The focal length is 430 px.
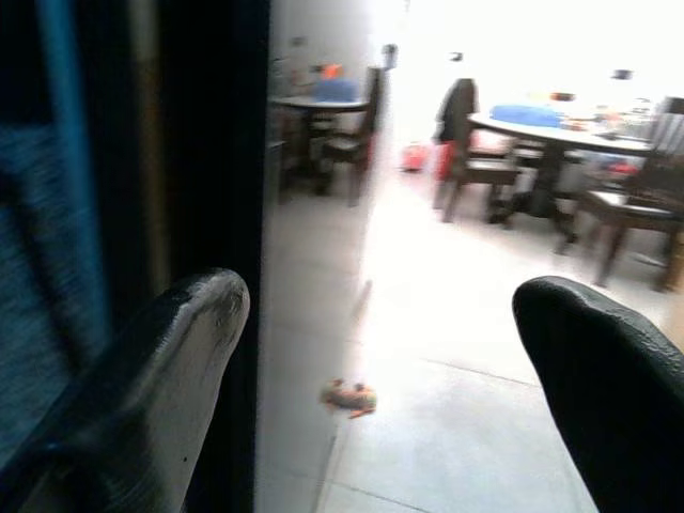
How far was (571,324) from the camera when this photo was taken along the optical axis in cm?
8.2

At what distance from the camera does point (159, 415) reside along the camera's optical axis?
0.061 meters

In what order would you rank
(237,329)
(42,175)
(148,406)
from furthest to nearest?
(42,175) → (237,329) → (148,406)

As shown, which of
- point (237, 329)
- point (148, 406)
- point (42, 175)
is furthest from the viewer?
point (42, 175)

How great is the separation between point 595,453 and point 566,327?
22 millimetres

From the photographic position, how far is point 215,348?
0.273 feet

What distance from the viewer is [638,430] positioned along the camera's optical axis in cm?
6.5

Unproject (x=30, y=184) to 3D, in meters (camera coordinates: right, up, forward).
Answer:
(-0.145, 0.033, 0.202)

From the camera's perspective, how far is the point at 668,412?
60 millimetres

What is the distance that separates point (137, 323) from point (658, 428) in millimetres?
81

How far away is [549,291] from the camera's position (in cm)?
9.0

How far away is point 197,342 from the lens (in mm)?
73

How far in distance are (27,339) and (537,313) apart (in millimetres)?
250

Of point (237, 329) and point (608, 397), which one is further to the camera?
point (237, 329)

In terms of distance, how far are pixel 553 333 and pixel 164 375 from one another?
73mm

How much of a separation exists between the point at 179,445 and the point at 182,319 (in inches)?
0.78

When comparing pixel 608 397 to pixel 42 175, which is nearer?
pixel 608 397

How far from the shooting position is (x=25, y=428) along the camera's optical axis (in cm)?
24.5

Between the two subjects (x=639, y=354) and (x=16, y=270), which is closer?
(x=639, y=354)

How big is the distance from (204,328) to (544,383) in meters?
0.072

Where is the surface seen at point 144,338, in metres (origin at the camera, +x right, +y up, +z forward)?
(-0.030, -0.013, 0.067)

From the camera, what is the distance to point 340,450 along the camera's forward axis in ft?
3.477

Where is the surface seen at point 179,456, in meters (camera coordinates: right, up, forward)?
(-0.025, -0.032, 0.068)
